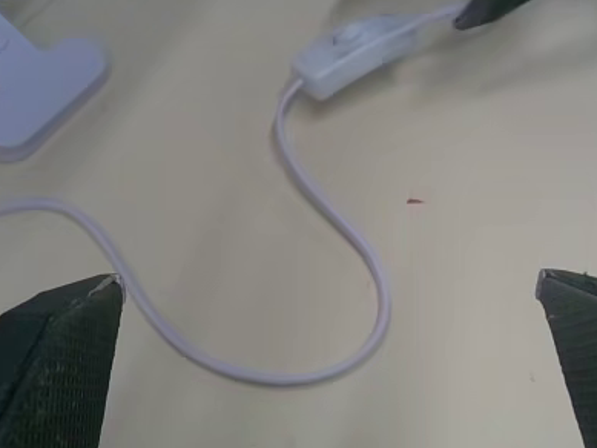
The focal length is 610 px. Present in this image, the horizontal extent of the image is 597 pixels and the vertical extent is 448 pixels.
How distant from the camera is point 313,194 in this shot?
0.260m

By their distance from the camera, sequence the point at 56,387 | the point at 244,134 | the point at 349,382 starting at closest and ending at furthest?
the point at 56,387, the point at 349,382, the point at 244,134

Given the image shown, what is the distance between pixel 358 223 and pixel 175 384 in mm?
98

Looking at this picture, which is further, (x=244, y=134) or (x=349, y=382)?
(x=244, y=134)

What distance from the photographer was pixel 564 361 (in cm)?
9.6

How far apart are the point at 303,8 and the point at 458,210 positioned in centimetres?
14.8

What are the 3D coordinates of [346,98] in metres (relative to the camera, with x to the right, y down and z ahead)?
(0.023, -0.060, 0.293)

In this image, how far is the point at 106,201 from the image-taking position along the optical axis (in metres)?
0.255

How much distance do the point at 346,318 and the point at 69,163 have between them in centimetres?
14.0

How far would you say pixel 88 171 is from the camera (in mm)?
265

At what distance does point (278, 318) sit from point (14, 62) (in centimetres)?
17.2

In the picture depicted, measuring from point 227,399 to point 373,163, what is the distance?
4.82 inches

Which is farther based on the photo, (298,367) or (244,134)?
(244,134)

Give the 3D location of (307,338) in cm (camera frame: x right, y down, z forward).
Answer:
(0.3, 4.2, 22.3)

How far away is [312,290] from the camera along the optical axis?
0.234 meters

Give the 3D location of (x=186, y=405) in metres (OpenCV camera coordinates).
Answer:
(-0.039, 0.063, 0.208)

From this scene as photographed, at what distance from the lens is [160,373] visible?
0.214 meters

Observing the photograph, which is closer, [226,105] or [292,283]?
[292,283]

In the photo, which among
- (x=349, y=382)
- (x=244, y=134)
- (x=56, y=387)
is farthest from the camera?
(x=244, y=134)

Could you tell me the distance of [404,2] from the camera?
335mm

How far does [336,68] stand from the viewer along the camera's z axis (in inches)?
10.72

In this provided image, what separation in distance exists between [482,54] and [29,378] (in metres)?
0.297

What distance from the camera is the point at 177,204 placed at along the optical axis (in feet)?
0.839
